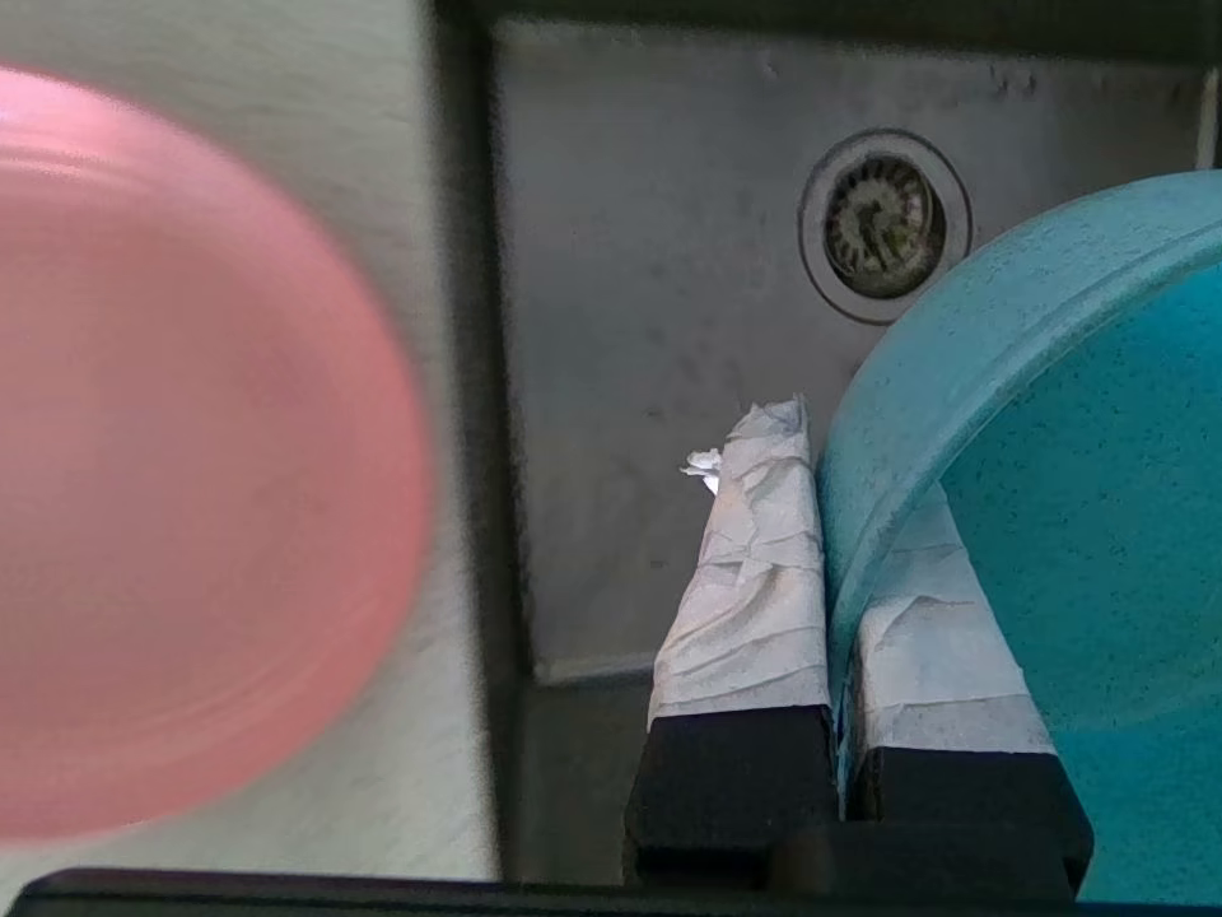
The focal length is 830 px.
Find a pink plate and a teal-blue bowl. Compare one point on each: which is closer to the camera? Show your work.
Pink plate: pixel (175, 473), depth ≈ 23.5 cm
Teal-blue bowl: pixel (1209, 386), depth ≈ 13.7 cm
Depths: 13.7 < 23.5
Closer: teal-blue bowl
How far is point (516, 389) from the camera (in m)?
0.48
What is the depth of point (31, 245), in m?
0.22
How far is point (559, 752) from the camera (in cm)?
43.8
